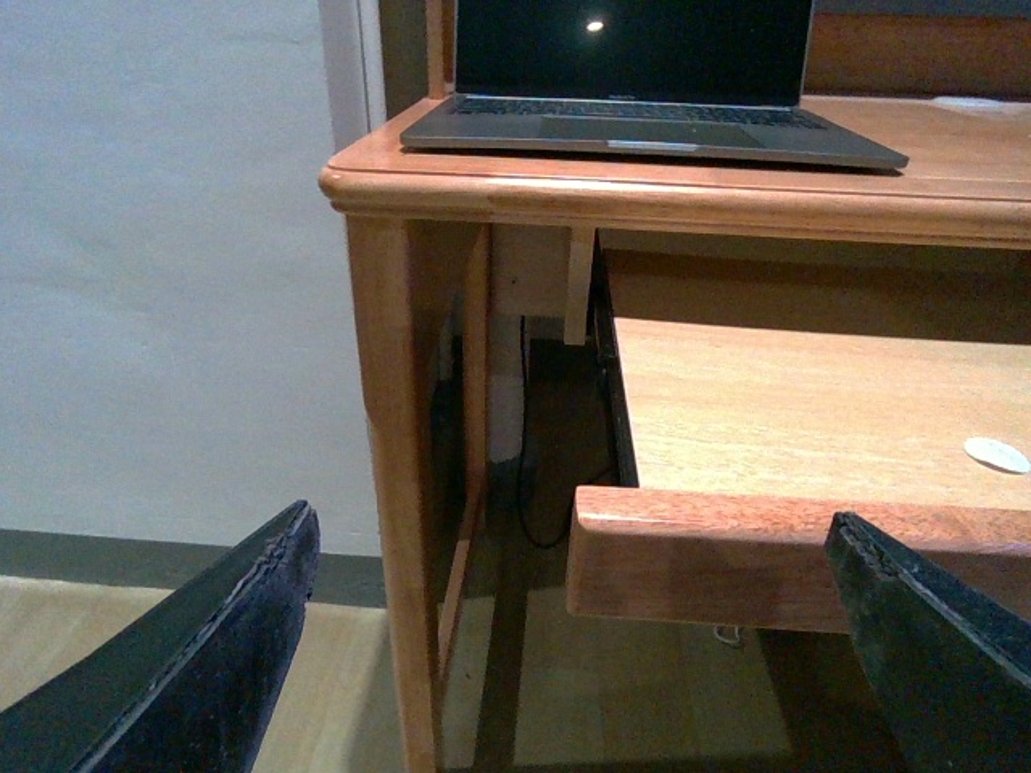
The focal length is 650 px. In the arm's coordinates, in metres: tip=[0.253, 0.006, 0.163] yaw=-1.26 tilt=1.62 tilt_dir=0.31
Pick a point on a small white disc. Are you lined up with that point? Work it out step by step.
Small white disc: pixel (989, 451)
Where the gripper would land if it went straight down: below the picture
Offset right in the picture ≈ 0.204 m
Offset up in the picture ≈ 0.157 m
Picture right, in the arm's axes = (cos(yaw), sin(yaw)) = (cos(-1.26), sin(-1.26)) = (0.306, -0.952)
Picture up, in the arm's axes = (-sin(yaw), cos(yaw)) = (0.952, 0.306)
Move = offset right * picture right + offset up * picture up = 0.204 * (0.306, -0.952) + 0.157 * (0.952, 0.306) = (0.212, -0.146) m
New position = tip + move = (0.253, 0.006) + (0.212, -0.146) = (0.465, -0.140) m
Distance to move = sqrt(0.212^2 + (-0.146)^2) = 0.257 m
Lined up (within 0.02 m)? 0.257 >= 0.02, so no
